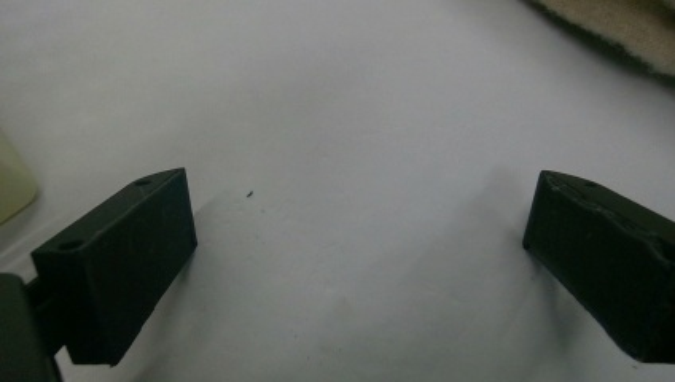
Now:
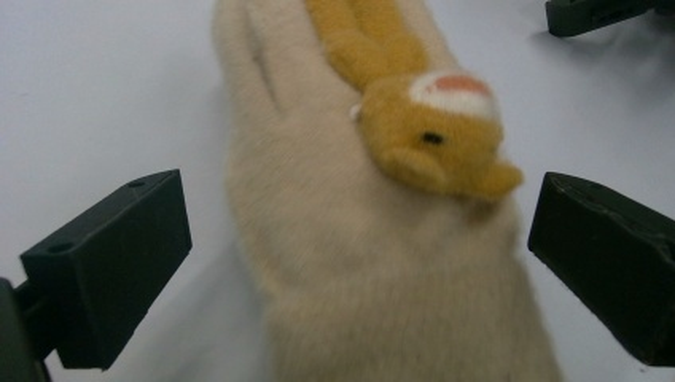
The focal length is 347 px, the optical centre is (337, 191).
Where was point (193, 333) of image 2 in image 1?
[355, 114]
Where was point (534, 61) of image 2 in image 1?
out of view
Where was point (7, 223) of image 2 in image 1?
[180, 26]
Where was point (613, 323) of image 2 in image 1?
on the gripper
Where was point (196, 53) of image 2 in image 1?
out of view
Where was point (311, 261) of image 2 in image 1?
out of view
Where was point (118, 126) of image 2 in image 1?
out of view
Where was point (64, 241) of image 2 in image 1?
on the gripper
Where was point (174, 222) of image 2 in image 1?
on the gripper
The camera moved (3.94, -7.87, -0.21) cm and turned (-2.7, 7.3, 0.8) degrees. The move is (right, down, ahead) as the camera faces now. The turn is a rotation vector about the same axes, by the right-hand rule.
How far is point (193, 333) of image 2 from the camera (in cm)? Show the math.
Same point in image 1: (355, 114)
Lens distortion: small
Corrected for the turn = (355, 114) rotated by (2.7, -7.3, -0.8) degrees = (309, 97)
Disparity in y = 97 − 333 = -236 px
Pixels from centre = 97 − 191 = -94 px
Depth = (focal length × move down − pixels from centre × move ahead) ÷ disparity = (347 × (-7.87) − (-94) × (-0.21)) ÷ (-236) = (-2730.89 − 19.74) ÷ (-236) = -2750.63 ÷ (-236) = 11.7 cm
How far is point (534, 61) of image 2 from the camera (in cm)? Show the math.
Same point in image 1: out of view, so can't triangulate
Depth by eye ≈ 18.6 cm
